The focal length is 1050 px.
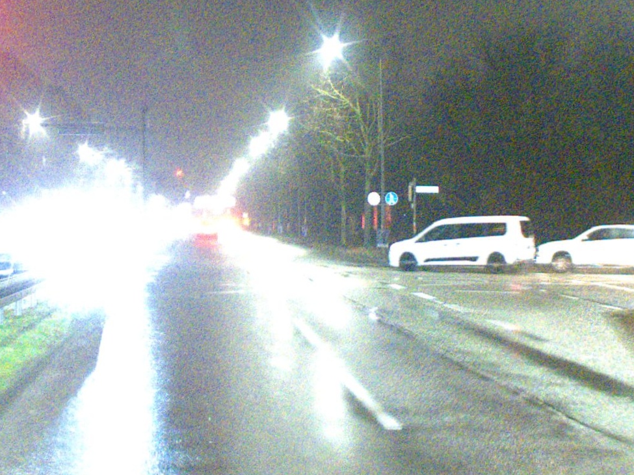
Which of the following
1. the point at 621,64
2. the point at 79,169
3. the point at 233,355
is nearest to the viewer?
the point at 233,355

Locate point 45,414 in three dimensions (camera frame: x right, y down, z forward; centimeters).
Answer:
(-227, 142, 865)

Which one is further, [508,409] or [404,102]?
[404,102]

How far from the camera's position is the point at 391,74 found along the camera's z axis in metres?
56.2

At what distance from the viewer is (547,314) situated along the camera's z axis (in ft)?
61.9

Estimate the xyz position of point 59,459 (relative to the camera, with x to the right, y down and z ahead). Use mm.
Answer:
(-1783, 1470, 7181)

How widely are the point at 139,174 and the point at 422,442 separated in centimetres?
3504

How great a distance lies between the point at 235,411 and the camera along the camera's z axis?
8884 mm

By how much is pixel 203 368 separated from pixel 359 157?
42274 mm

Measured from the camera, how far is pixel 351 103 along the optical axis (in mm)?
58190

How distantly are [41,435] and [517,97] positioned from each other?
65454 mm

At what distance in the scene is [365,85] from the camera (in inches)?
2240

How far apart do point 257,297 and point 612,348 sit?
9.50 m

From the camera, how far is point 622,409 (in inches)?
368

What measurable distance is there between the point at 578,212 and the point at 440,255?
71.3ft

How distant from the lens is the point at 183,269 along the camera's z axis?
42.2m

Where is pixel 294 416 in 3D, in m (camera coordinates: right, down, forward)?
(-0.19, 1.42, 8.78)

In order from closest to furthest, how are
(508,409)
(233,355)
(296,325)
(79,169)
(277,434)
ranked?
(277,434) < (508,409) < (233,355) < (296,325) < (79,169)

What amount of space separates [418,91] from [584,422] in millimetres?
52072

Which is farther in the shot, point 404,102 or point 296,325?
point 404,102

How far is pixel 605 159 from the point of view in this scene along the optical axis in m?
62.0

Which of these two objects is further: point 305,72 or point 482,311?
point 305,72

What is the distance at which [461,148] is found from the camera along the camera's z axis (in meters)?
76.5
